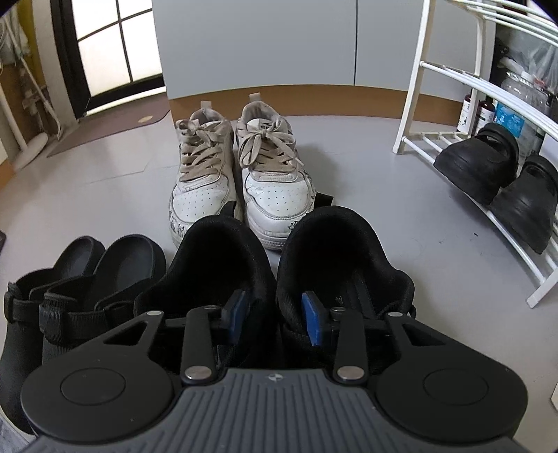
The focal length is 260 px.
The camera depth at the spot at pixel (124,168) is 52.3 centimetres.
Looking at the spot at pixel (97,54) and the spot at pixel (186,66), the camera sits closer to the spot at pixel (186,66).
Of the spot at pixel (374,24) and the spot at pixel (73,140), the lower depth value goes to the spot at pixel (374,24).
The camera depth at the spot at pixel (208,70) is 53.1 centimetres.
Looking through the camera, the spot at pixel (243,235) is about 20.8 centimetres away.
The estimated distance from the spot at pixel (208,70) to the spot at pixel (124,168) is 31.5 centimetres.
A string stretched from the spot at pixel (73,140) to the spot at pixel (374,24) would measure 113.6 centimetres.
